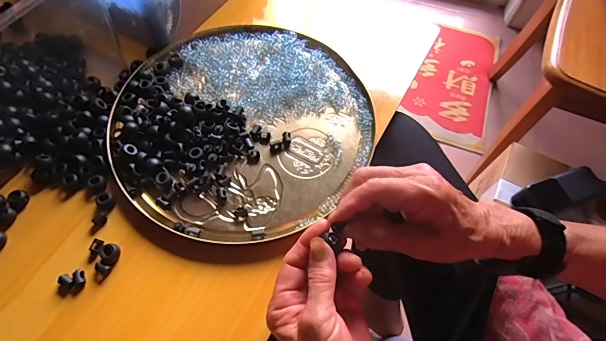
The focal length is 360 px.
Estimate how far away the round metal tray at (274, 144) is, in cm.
41.4
